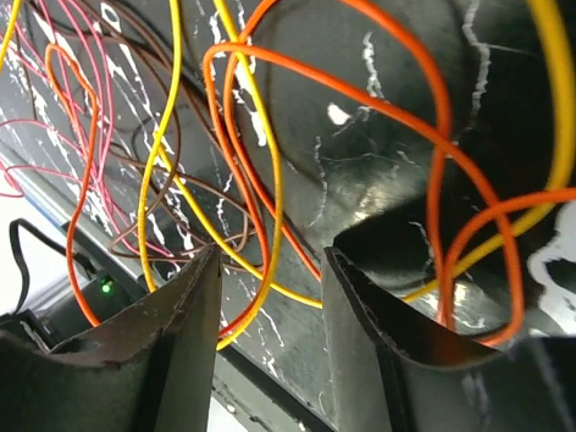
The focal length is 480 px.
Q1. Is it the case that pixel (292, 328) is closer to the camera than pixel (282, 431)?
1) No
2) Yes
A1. 2

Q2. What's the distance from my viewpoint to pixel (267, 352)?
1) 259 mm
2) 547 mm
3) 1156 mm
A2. 1

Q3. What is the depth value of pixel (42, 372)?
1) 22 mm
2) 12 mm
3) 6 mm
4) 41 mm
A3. 4

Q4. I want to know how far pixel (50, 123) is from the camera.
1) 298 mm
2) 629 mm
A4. 1

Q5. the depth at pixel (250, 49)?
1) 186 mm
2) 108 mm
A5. 2

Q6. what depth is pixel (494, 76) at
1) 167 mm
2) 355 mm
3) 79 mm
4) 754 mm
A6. 3

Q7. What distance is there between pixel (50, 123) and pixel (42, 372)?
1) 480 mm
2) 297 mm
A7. 2

